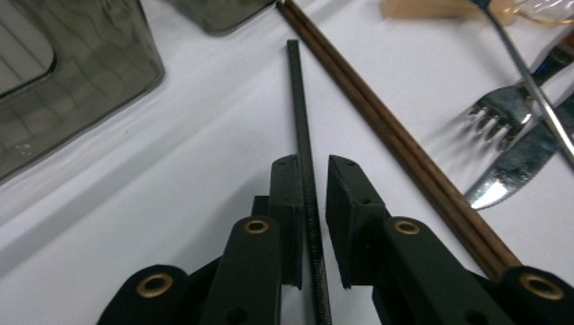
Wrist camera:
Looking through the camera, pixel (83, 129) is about 0.124 m away.
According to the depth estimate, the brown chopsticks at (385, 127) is 0.137 m from the camera.
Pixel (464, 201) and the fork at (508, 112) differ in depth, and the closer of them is pixel (464, 201).
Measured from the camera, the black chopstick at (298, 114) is 0.137 m away.
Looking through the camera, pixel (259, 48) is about 0.156 m away.
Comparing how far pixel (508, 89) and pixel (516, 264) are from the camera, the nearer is pixel (516, 264).
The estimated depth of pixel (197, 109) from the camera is 0.136 m.
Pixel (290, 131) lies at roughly 0.136 m from the camera.
